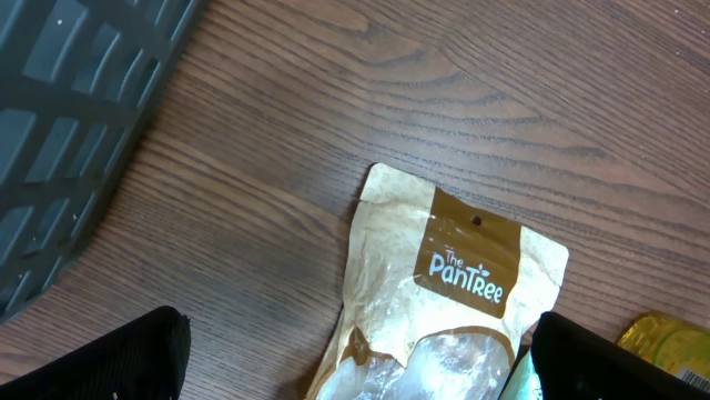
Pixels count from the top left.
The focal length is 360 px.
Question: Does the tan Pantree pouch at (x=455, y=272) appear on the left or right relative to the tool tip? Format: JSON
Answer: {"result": "right"}

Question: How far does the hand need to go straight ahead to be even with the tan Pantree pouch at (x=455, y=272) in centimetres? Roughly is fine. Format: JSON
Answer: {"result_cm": 10}

